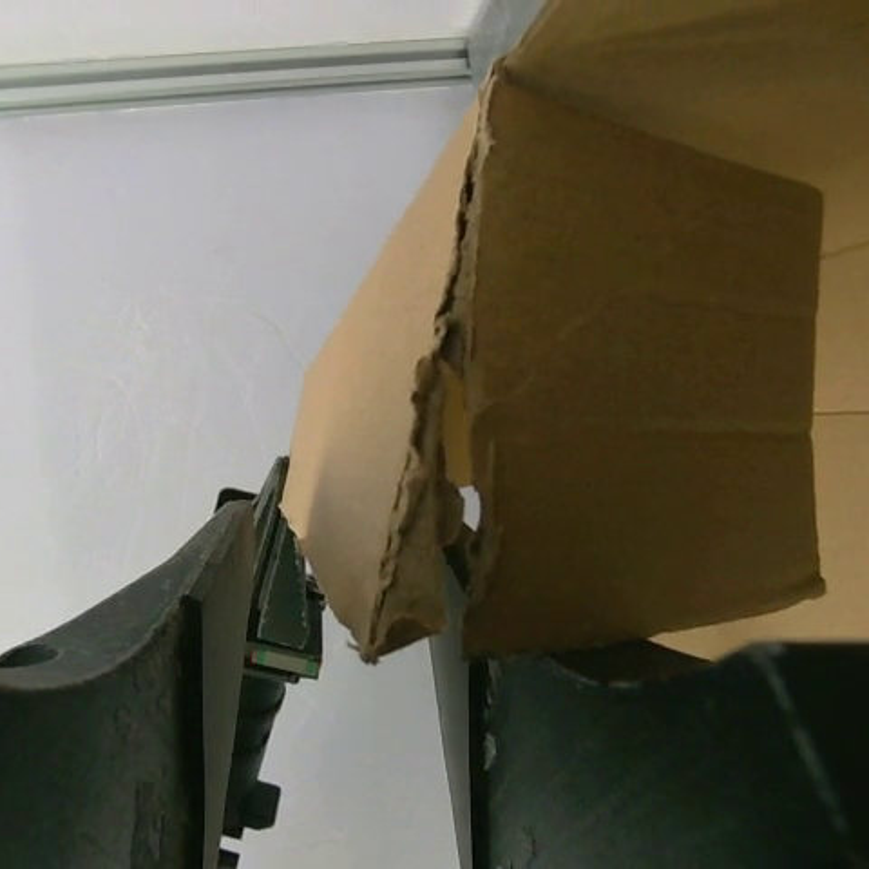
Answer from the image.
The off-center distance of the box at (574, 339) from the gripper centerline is 32 mm right.
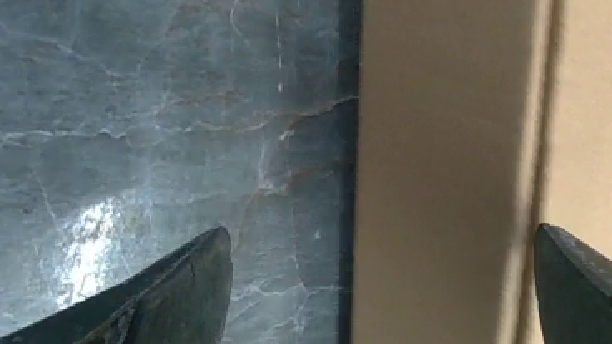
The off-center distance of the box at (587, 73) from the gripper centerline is 49 mm right.
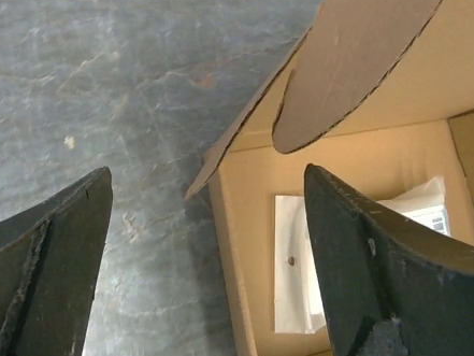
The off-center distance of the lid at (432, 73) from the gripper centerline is 137 mm right.
